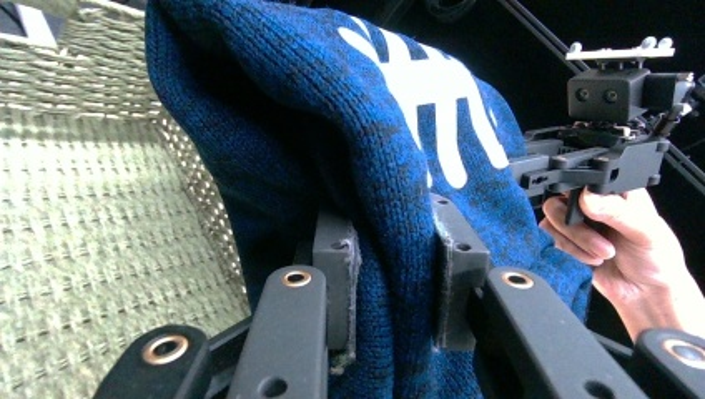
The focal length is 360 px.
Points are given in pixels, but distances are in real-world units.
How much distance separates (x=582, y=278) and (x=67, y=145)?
0.39 m

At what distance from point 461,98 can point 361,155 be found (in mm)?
109

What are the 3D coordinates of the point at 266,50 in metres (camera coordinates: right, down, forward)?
(-0.017, -0.030, 0.072)

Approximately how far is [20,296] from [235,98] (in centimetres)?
23.7

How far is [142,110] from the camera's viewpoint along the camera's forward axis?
354mm

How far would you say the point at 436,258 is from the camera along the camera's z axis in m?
0.08

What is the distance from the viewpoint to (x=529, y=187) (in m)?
0.20

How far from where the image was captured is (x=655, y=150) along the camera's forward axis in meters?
0.22

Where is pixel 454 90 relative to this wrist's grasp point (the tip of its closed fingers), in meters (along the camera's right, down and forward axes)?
(0.037, -0.057, 0.051)

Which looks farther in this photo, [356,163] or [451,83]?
[451,83]

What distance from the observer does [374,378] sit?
0.274 ft

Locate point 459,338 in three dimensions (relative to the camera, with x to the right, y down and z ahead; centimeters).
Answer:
(2.4, 3.1, 8.1)

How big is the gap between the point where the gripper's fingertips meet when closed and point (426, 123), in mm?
53

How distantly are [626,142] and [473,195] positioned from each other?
136 millimetres

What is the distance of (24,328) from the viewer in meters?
0.21

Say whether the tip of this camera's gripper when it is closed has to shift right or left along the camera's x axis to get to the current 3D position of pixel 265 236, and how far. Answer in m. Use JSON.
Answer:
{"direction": "left", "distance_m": 0.037}

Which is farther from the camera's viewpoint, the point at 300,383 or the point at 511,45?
the point at 511,45

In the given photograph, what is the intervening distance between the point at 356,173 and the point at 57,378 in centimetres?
24.2

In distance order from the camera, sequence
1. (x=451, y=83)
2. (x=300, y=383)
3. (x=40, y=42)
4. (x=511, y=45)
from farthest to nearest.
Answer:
1. (x=511, y=45)
2. (x=40, y=42)
3. (x=451, y=83)
4. (x=300, y=383)

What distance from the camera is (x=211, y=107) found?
85mm

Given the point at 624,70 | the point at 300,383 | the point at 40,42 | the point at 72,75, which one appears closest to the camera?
the point at 300,383

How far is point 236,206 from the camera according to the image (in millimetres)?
109

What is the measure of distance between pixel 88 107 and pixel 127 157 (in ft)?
0.18

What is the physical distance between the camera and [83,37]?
0.28 metres

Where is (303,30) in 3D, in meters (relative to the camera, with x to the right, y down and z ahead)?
(-0.010, -0.036, 0.076)

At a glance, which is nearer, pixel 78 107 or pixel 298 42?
pixel 298 42

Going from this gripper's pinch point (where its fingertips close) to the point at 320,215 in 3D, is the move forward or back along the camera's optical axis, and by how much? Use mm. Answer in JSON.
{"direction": "back", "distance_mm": 24}
